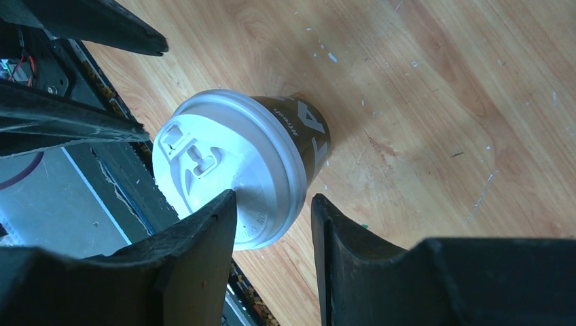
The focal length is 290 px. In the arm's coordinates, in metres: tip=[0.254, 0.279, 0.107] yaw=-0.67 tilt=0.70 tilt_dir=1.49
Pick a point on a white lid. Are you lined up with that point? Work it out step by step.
White lid: pixel (225, 147)
Where the gripper would land if lowered vertically: (273, 196)
Gap right in the picture ≈ -0.016 m
Gap up in the picture ≈ 0.028 m
Picture right, in the arm's axes = (cos(yaw), sin(yaw)) = (cos(-0.67), sin(-0.67)) = (0.784, -0.621)
Picture up, in the arm's axes = (-sin(yaw), cos(yaw)) = (0.621, 0.784)
Move = gap right × picture right + gap up × picture up = -0.016 × (0.784, -0.621) + 0.028 × (0.621, 0.784) = (0.005, 0.032) m
Target = tip + move = (0.254, 0.279) + (0.005, 0.032) = (0.259, 0.311) m
Distance to move = √(0.005² + 0.032²) = 0.032 m
Lined up (within 0.02 m)? 0.032 ≥ 0.02, so no
